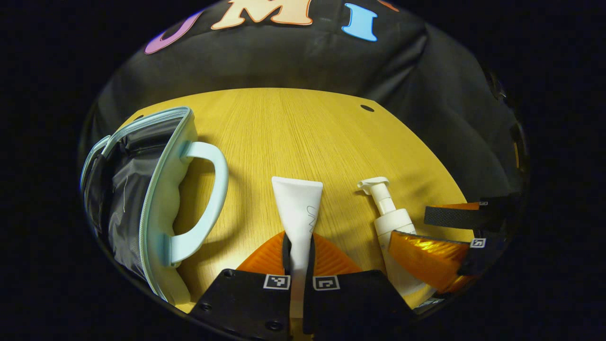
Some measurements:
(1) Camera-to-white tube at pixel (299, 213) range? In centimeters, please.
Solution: approx. 14.0 cm
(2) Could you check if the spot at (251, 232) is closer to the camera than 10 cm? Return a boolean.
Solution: false
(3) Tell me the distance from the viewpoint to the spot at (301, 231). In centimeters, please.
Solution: approx. 12.7 cm
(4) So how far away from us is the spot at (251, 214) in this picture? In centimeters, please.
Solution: approx. 16.3 cm
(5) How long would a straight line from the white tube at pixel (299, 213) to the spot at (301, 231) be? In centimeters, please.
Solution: approx. 2.1 cm
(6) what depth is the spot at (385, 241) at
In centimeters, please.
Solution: approx. 14.0 cm
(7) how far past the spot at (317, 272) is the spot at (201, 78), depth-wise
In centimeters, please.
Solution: approx. 26.7 cm
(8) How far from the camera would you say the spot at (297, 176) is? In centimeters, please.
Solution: approx. 21.1 cm
